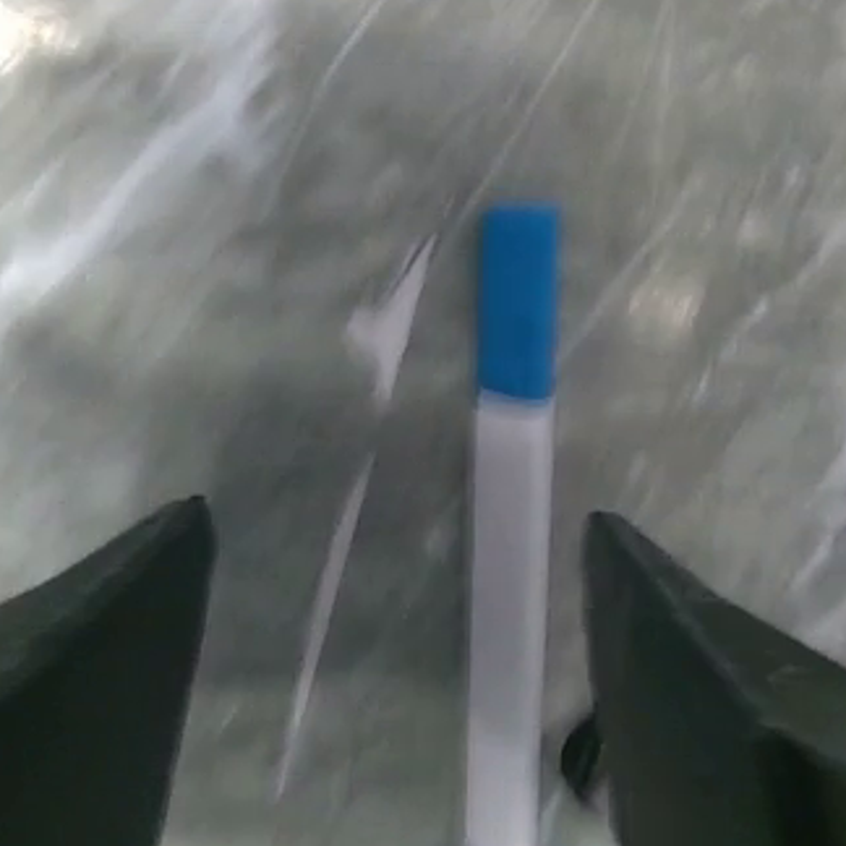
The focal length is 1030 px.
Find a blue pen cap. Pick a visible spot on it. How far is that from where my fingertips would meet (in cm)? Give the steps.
Where the fingertips would meet: at (397, 528), depth ~ 14.9 cm
Blue pen cap: at (520, 231), depth ~ 15.2 cm
Forward = object depth - fingertip depth = 15.2 - 14.9 = 0.3 cm
Right of the fingertips ~ 1.8 cm
Down from the fingertips ~ -4.4 cm
Straight-line distance = sqrt(forward**2 + right**2 + down**2) = sqrt(0.3**2 + 1.8**2 + (-4.4)**2) = 4.8 cm
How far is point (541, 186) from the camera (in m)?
0.159
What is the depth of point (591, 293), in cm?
16.7
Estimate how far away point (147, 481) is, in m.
0.155
